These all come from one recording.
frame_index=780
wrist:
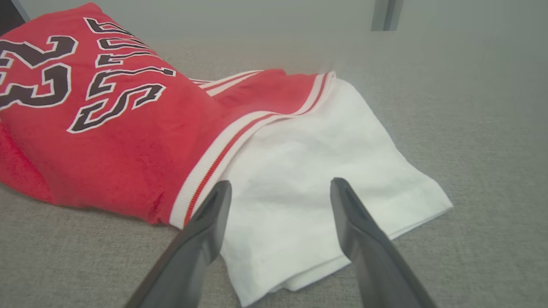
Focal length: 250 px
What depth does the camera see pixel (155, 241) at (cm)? 13.9 centimeters
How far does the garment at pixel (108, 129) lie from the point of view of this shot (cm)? 16.1 centimeters
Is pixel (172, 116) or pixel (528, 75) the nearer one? pixel (172, 116)
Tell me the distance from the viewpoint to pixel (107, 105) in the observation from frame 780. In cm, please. 17.0 centimeters
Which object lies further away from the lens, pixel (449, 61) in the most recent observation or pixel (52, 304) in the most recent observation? pixel (449, 61) in the most recent observation
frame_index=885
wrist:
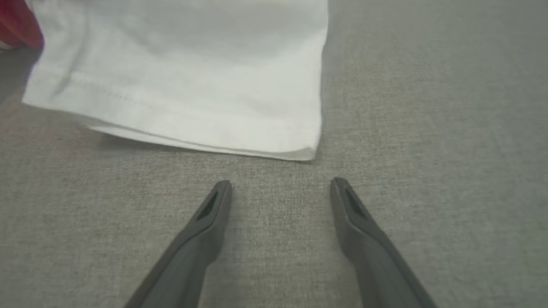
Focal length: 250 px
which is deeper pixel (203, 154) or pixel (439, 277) pixel (203, 154)
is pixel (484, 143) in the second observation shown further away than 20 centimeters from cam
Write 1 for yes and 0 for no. 0
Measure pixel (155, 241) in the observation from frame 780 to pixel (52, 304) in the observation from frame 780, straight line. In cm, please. 5.6 centimeters
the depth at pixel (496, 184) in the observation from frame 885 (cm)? 9.3 centimeters
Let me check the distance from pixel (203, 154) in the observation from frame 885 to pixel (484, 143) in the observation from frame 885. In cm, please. 12.3 centimeters
